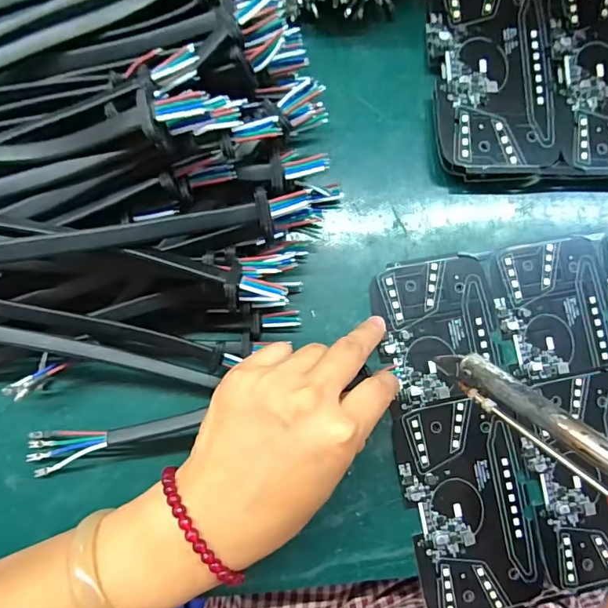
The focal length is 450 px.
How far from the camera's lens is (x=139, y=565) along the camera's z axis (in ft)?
0.626

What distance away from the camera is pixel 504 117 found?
0.946 feet

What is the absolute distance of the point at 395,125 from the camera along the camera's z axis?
0.999 ft

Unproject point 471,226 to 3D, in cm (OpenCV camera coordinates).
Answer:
(11.0, -4.8, 29.3)

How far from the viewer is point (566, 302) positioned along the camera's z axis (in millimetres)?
285

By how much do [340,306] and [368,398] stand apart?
80mm

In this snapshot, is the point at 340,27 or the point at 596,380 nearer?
the point at 596,380

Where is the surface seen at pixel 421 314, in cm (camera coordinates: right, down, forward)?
(7.5, 0.8, 28.0)

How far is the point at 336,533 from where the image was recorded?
252 millimetres

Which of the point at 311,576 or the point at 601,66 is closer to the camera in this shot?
the point at 311,576

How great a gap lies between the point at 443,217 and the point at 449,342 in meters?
0.081

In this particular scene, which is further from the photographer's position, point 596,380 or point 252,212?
point 596,380

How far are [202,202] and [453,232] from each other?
0.155m

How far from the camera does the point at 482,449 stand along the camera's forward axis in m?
0.262

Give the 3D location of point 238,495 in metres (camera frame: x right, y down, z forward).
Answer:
(-0.028, 0.085, 0.193)

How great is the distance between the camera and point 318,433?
18.7 centimetres

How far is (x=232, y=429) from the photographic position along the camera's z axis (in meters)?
0.202

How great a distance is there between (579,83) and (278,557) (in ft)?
1.145

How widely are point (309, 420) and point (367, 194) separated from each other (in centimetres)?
16.3

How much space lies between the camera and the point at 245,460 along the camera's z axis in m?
0.196

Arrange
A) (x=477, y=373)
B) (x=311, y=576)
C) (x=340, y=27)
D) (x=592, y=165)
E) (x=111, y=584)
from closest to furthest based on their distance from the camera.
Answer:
(x=111, y=584), (x=477, y=373), (x=311, y=576), (x=592, y=165), (x=340, y=27)

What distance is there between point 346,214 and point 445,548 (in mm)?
215

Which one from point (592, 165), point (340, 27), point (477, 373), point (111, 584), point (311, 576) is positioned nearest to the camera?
point (111, 584)
